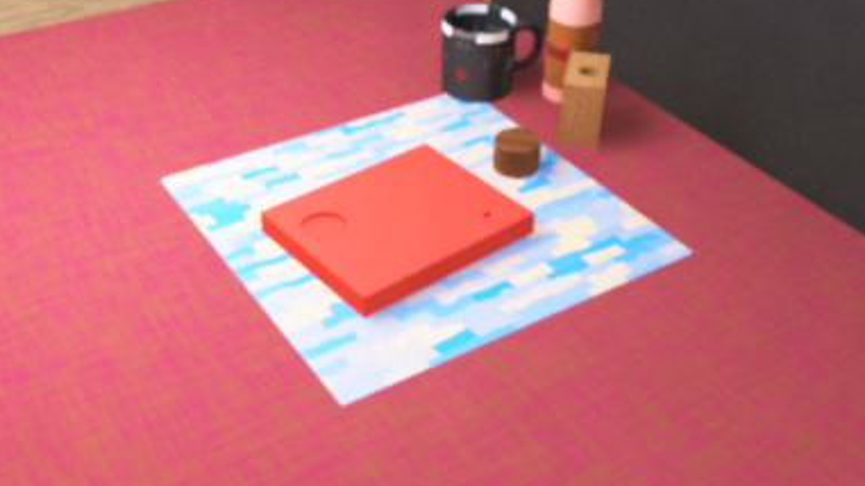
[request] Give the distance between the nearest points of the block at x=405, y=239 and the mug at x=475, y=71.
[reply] 13 cm
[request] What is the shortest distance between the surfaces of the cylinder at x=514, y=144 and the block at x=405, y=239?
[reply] 4 cm
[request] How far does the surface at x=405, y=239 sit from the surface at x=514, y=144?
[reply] 17 cm
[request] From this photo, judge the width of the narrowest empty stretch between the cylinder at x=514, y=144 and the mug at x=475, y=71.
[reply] 10 cm
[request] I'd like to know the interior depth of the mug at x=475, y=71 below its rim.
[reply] 7 cm
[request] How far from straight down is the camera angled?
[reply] 53°
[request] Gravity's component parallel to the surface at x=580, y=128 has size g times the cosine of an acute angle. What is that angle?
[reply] 0°
